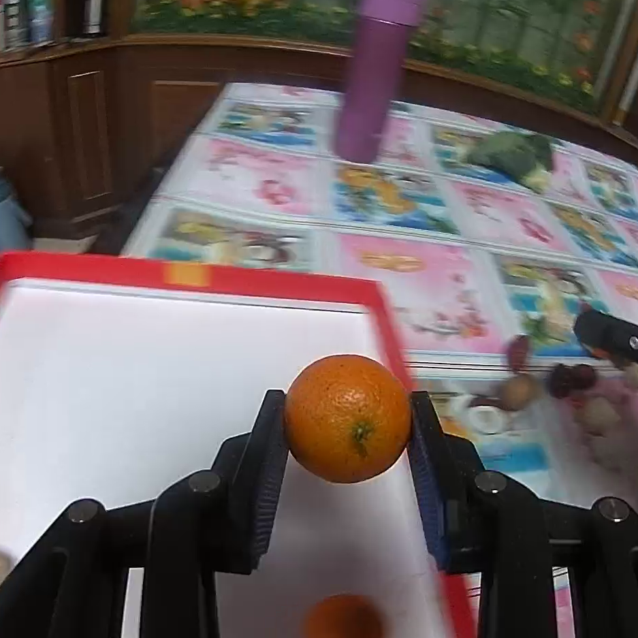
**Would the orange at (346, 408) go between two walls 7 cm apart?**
Yes

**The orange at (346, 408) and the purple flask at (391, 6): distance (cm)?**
41.3 cm

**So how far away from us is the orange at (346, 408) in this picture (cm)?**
9.9 cm

